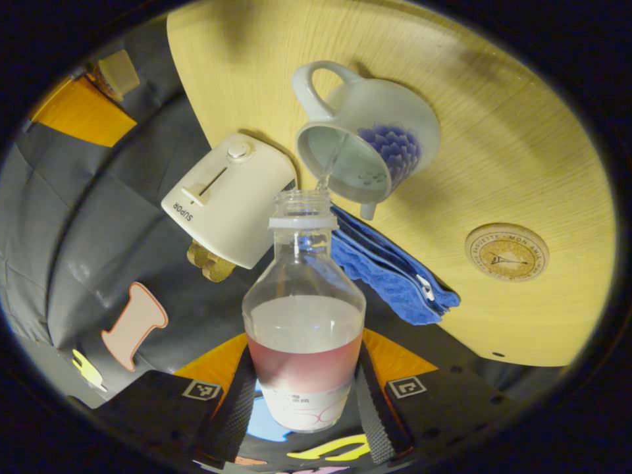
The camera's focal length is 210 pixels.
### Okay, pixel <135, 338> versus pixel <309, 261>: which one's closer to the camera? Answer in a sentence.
The closer one is pixel <309, 261>.

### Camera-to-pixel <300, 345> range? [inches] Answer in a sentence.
I'd estimate 3.1 inches.

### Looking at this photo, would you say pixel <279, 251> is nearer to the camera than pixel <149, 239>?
yes

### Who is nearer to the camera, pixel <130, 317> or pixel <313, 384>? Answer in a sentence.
The closer one is pixel <313, 384>.

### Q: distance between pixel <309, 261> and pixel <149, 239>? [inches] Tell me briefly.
About 17.8 inches.

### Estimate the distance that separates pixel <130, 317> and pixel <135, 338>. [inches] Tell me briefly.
~2.8 inches

